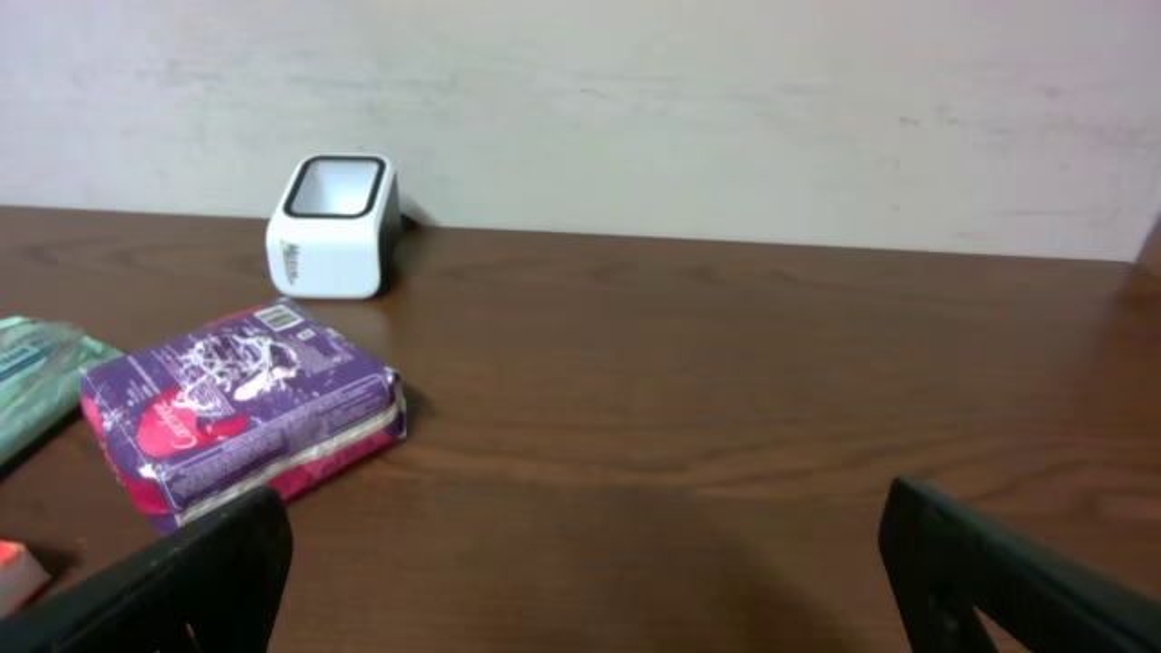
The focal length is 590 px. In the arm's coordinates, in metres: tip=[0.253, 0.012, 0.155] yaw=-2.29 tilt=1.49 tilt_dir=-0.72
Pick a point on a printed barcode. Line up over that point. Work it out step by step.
Printed barcode: at (280, 318)
Where the gripper would land: below the picture
Error right in the picture ≈ -0.176 m
Error up in the picture ≈ 0.241 m
Picture right, in the arm's axes = (cos(yaw), sin(yaw)) = (cos(-2.29), sin(-2.29)) = (-0.659, -0.752)
Picture up, in the arm's axes = (-sin(yaw), cos(yaw)) = (0.752, -0.659)
Move = error right × picture right + error up × picture up = -0.176 × (-0.659, -0.752) + 0.241 × (0.752, -0.659) = (0.297, -0.026) m
Goal = tip + move = (0.253, 0.012) + (0.297, -0.026) = (0.550, -0.014) m
Length of the move = √(0.297² + (-0.026)²) = 0.298 m
Lined up already (within 0.02 m)? 0.298 ≥ 0.02, so no
